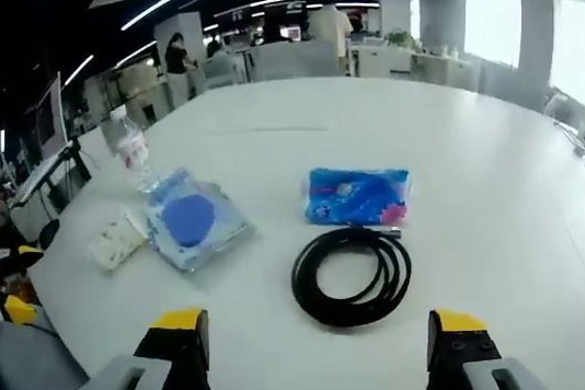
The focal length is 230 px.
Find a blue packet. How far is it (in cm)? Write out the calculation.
Position in the image: (357, 195)
Edge pixels: (308, 196), (404, 197)
Apparent size = sqrt((404 - 308)**2 + (197 - 196)**2) = 96 px
Actual size ~ 12.4 cm
Distance from the camera = focal length * actual size / apparent size = 230 * 12.4 / 96 = 29.7 cm
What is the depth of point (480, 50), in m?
2.294
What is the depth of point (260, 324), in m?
0.193
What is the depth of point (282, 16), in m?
2.460
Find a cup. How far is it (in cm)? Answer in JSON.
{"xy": [117, 242], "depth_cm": 22.3}
